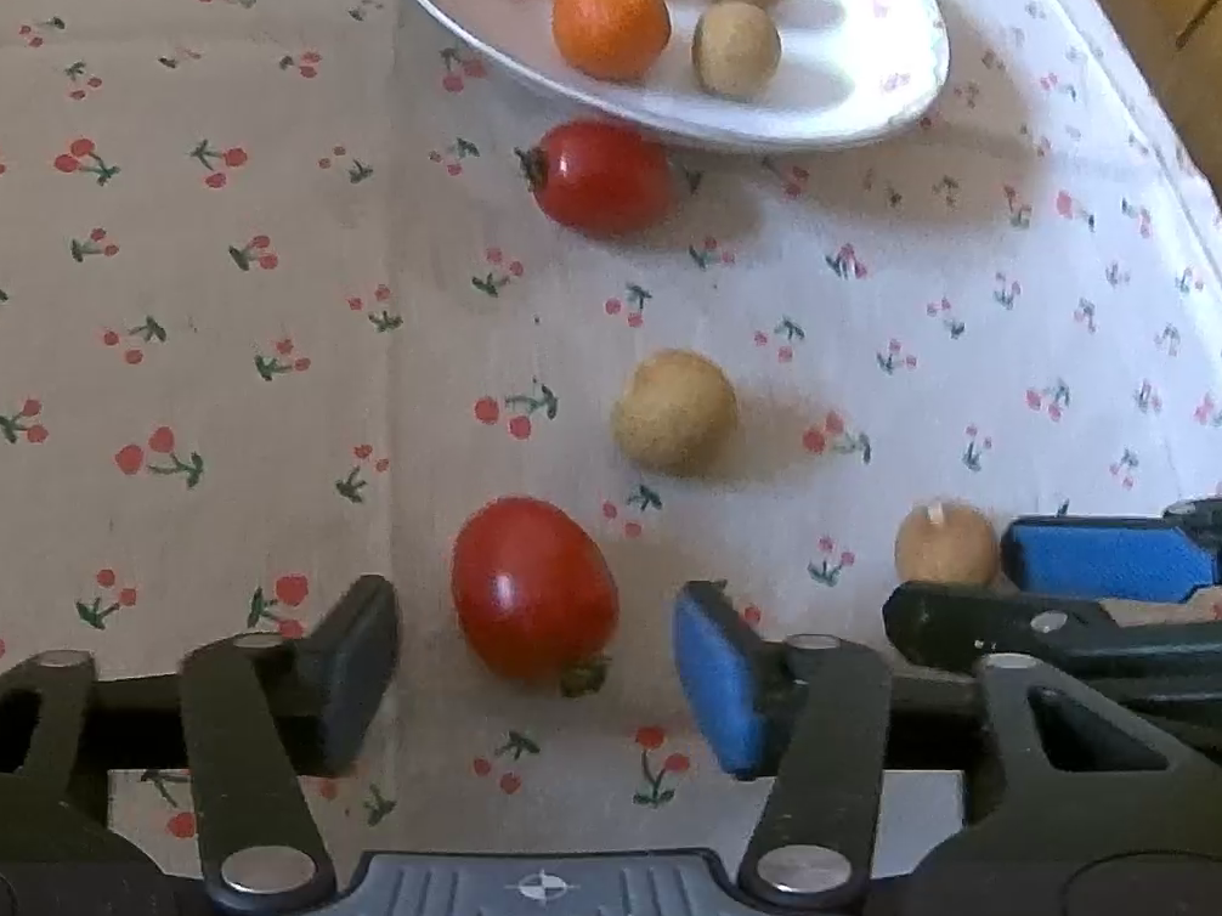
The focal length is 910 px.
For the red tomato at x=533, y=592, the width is 1.1 inches.
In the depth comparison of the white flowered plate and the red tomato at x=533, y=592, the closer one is the red tomato.
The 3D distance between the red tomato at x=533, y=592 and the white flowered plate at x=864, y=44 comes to 9.0 inches.
